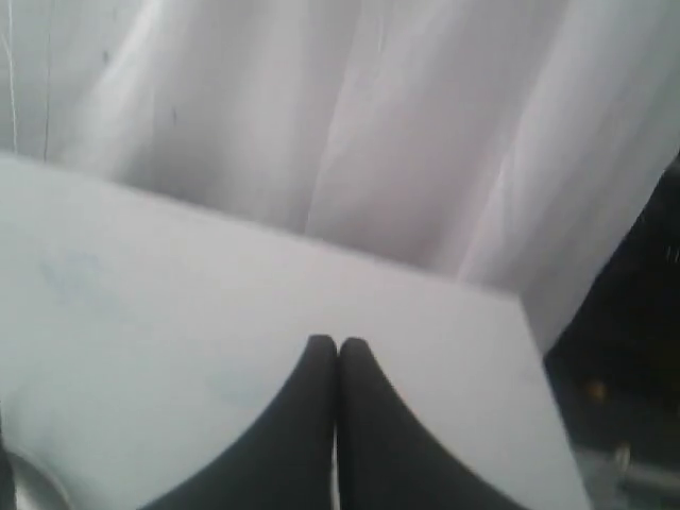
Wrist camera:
The distance between the lens and the surface at (676, 336) is 1.88 m.
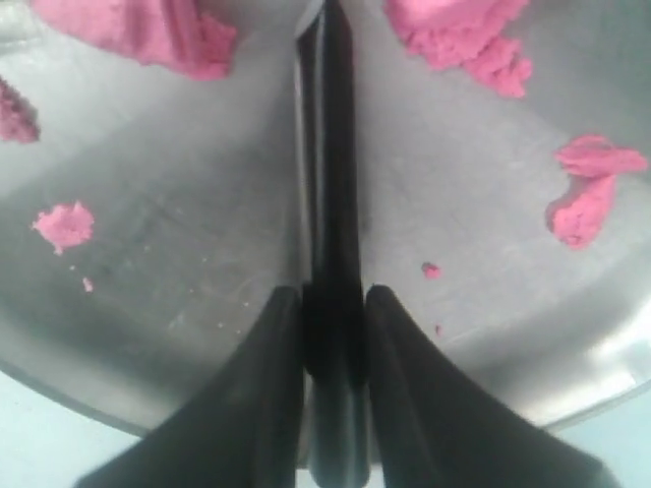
The distance between the lens and the surface at (584, 228) is 0.14 m.
